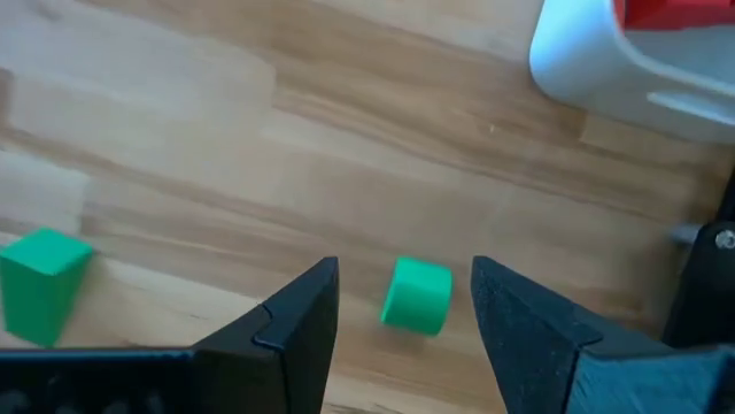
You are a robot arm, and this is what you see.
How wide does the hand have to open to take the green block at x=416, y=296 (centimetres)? Looks like 3.3 centimetres.
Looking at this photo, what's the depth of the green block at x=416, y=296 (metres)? 0.193 metres, roughly.
